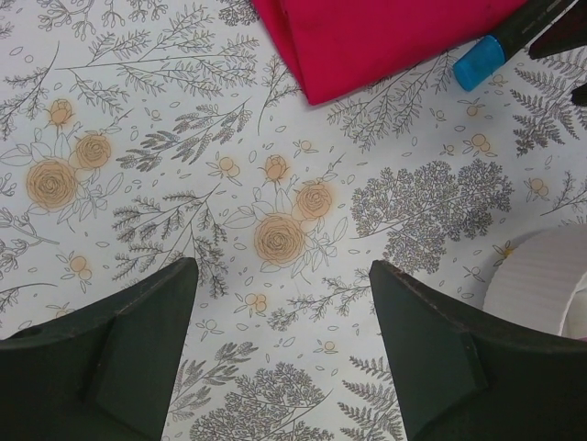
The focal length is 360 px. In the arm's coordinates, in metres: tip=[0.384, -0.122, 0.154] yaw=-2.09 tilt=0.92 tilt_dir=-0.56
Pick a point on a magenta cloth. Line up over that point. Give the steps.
Magenta cloth: pixel (339, 46)
Going straight down, the gripper lands at: (277, 254)
Offset right in the image ≈ 0.044 m
Offset up in the image ≈ 0.151 m
Image right, in the arm's axes = (cos(yaw), sin(yaw)) = (cos(-2.09), sin(-2.09)) = (-0.496, -0.868)
Image up, in the arm's axes = (-sin(yaw), cos(yaw)) = (0.868, -0.496)
Move = offset right * image right + offset up * image up = 0.044 * (-0.496, -0.868) + 0.151 * (0.868, -0.496) = (0.109, -0.113) m
New position = tip + move = (0.384, -0.122) + (0.109, -0.113) = (0.493, -0.235) m
Length of the move = sqrt(0.109^2 + (-0.113)^2) = 0.157 m
Already lined up (within 0.02 m)? 0.157 >= 0.02, so no
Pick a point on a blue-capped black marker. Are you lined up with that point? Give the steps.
Blue-capped black marker: pixel (498, 46)
Going straight down, the gripper lands at: (277, 254)
Offset right in the image ≈ 0.165 m
Offset up in the image ≈ 0.157 m
Image right, in the arm's axes = (cos(yaw), sin(yaw)) = (cos(-2.09), sin(-2.09)) = (-0.496, -0.868)
Image up, in the arm's axes = (-sin(yaw), cos(yaw)) = (0.868, -0.496)
Move = offset right * image right + offset up * image up = 0.165 * (-0.496, -0.868) + 0.157 * (0.868, -0.496) = (0.054, -0.221) m
New position = tip + move = (0.384, -0.122) + (0.054, -0.221) = (0.438, -0.343) m
Length of the move = sqrt(0.054^2 + (-0.221)^2) = 0.228 m
Lined up (within 0.02 m)? 0.228 >= 0.02, so no
